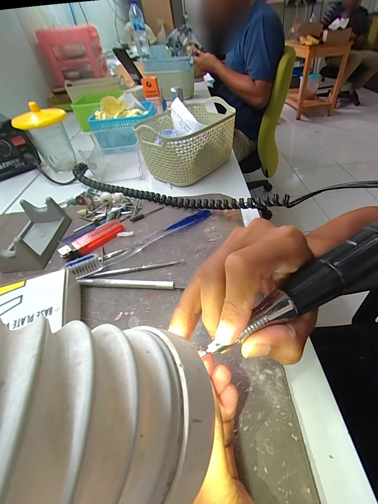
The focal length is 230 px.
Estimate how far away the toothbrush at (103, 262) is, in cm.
28.2
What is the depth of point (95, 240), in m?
0.29
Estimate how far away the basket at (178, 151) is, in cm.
40.4
